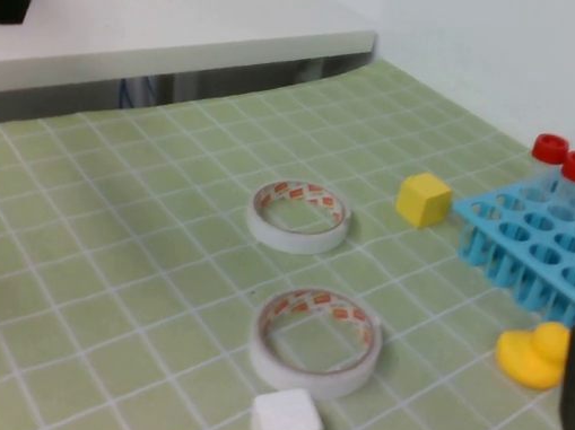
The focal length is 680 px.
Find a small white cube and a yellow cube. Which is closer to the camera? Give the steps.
Small white cube: at (285, 417), depth ≈ 41.7 cm
Yellow cube: at (426, 196), depth ≈ 64.0 cm
Compare the depths: 41.7 < 64.0
Closer to the camera: small white cube
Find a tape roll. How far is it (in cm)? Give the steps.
Position in the image: (325, 385)
Opposite edges: (252, 326), (376, 358)
Span in pixels = √((376 - 252)² + (358 - 326)²) = 128 px
True span ≈ 9.2 cm
Distance from the camera = focal length × true span / span in pixels = 680 × 9.2 / 128 = 48.9 cm
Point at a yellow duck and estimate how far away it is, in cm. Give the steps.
Position in the image: (531, 357)
Opposite edges: (533, 332), (533, 387)
Span in pixels = 387 - 332 = 55 px
True span ≈ 3.9 cm
Distance from the camera = focal length × true span / span in pixels = 680 × 3.9 / 55 = 48.2 cm
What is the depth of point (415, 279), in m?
0.587
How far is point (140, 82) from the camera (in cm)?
83.5
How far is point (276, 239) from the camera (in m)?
0.592
